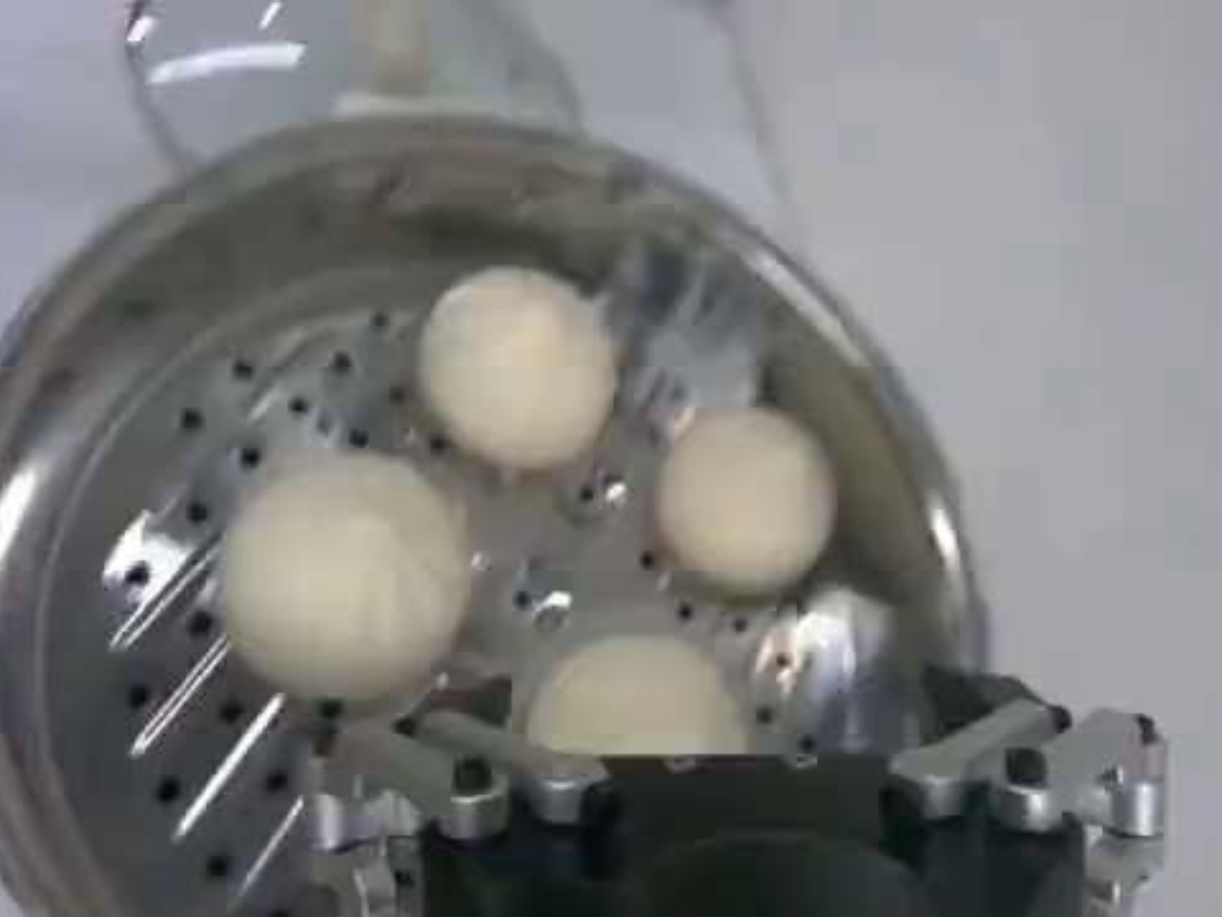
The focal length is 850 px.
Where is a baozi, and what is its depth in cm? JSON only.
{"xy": [347, 576], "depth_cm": 24.0}
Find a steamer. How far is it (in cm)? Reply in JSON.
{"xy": [52, 459], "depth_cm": 23.7}
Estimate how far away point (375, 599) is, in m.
0.243
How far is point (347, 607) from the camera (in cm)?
24.0
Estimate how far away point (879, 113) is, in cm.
62.4
